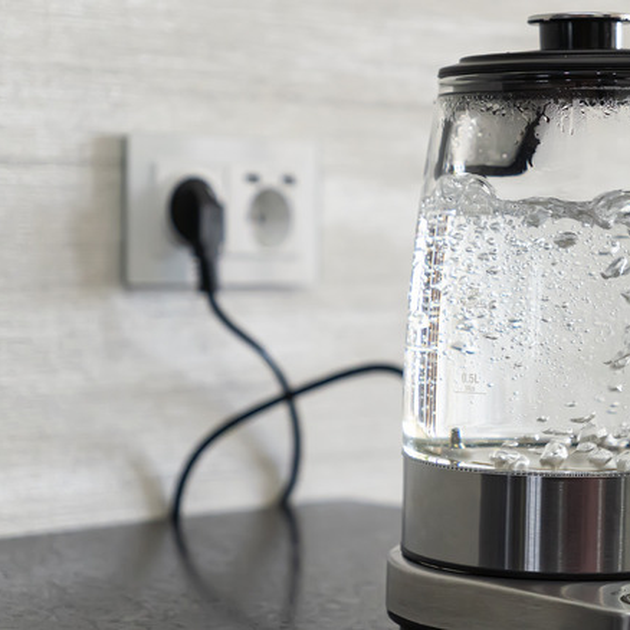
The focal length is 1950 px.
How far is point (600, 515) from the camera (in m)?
0.876
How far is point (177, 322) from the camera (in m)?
1.175
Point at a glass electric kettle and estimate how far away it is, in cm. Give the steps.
Pixel: (609, 311)
Opposite edges: (570, 574), (626, 17)
Apparent size = sqrt((626 - 570)**2 + (574 - 17)**2) = 560 px
Actual size ~ 25.6 cm
Distance = focal length * actual size / apparent size = 1950 * 25.6 / 560 = 89.1 cm
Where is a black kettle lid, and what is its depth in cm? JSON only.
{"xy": [587, 52], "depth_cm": 88.2}
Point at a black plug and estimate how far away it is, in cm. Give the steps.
Pixel: (199, 227)
Opposite edges: (189, 179), (213, 292)
Apparent size = sqrt((213 - 189)**2 + (292 - 179)**2) = 116 px
Actual size ~ 6.9 cm
Distance = focal length * actual size / apparent size = 1950 * 6.9 / 116 = 116.0 cm
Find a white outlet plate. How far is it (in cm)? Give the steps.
Pixel: (246, 203)
Opposite edges: (125, 204), (314, 216)
Apparent size = sqrt((314 - 125)**2 + (216 - 204)**2) = 189 px
Actual size ~ 11.5 cm
Distance = focal length * actual size / apparent size = 1950 * 11.5 / 189 = 118.7 cm
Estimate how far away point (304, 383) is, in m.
1.233
